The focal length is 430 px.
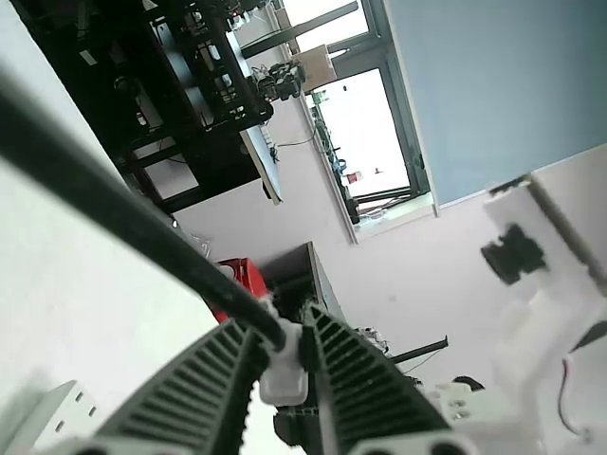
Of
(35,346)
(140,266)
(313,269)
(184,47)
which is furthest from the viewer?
(313,269)

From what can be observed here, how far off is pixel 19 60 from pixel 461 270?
94.27 inches

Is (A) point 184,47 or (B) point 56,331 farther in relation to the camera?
(A) point 184,47

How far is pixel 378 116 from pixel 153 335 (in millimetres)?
1928

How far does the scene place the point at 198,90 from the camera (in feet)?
4.202

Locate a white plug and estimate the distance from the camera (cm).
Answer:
[283, 380], 11.7 cm

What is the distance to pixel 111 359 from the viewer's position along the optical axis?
314mm

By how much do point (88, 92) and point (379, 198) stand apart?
1.479 m

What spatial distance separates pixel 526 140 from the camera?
6.776 ft

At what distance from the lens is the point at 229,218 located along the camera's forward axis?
218.0cm

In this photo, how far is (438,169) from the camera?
211.2cm

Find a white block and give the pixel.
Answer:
(47, 418)

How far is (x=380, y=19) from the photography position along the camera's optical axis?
1.885m

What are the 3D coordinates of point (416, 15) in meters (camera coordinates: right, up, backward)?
(0.476, 0.900, -1.812)

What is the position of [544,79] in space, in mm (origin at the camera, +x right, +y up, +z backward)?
(1089, 678, -1941)

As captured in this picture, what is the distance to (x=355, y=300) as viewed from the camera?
8.120ft

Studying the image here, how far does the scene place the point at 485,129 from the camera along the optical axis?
2.026 meters

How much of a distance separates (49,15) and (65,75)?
0.237m

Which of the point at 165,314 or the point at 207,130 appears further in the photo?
the point at 207,130
